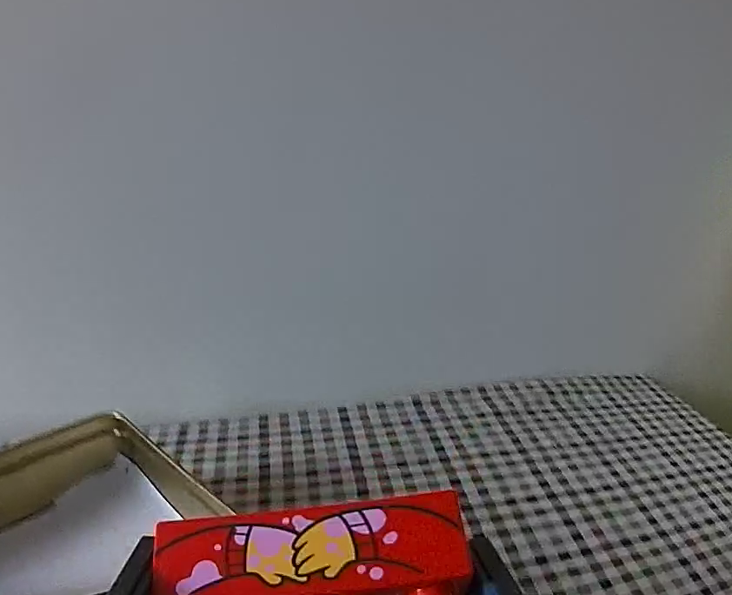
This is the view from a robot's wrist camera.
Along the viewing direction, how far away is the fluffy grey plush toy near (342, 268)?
not in this picture
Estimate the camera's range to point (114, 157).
13.1in
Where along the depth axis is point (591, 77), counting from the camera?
16.1in
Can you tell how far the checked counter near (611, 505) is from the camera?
12.0in
